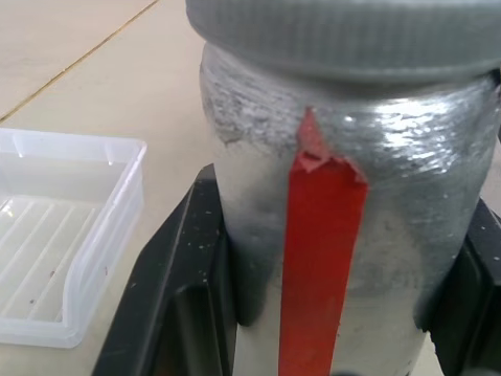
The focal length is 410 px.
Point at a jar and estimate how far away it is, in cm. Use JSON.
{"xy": [345, 237], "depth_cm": 5.6}
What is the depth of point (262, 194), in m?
0.058
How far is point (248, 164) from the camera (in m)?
0.058
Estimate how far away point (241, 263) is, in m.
0.068
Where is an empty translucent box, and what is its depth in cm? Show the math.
Location: (43, 237)
Endpoints: (31, 346), (49, 132)
Size in the image = √((49 - 31)² + (346 - 132)²) = 215 px
True size ≈ 11.3 cm
Distance from the camera = focal length × true size / size in the image = 410 × 11.3 / 215 = 21.5 cm
